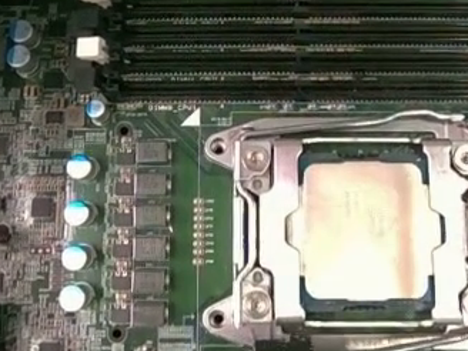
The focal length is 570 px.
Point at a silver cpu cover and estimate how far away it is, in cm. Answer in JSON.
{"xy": [364, 230], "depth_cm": 17.8}
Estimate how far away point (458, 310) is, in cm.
17.5
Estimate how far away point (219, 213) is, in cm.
18.7
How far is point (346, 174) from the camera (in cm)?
18.1
